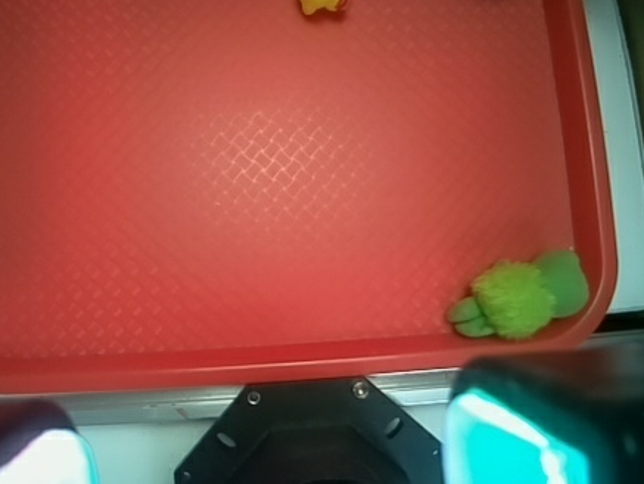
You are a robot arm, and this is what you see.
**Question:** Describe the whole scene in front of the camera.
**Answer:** A red tray with a textured surface fills most of the view, with light reflecting off its middle. A fuzzy green toy lies in its lower right corner, and a small yellow-orange object is partly visible at the top edge. Black gripper hardware and blurry fingertips, at least one of them teal, show along the bottom.

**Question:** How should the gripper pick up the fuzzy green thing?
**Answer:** Close gently around its fluffy middle, taking care not to bump the raised rim beside it.

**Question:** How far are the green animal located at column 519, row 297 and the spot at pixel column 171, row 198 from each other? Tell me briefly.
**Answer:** roughly 0.213 metres

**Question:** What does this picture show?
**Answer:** It shows a mostly empty red tray seen from above by a gripper's camera, with a soft green toy in one corner and a bit of a yellow-orange object at the far edge.

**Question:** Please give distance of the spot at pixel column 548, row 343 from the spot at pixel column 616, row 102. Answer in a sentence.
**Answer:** My estimate is 0.170 metres.

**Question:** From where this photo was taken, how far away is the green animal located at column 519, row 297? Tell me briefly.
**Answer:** 0.284 metres.

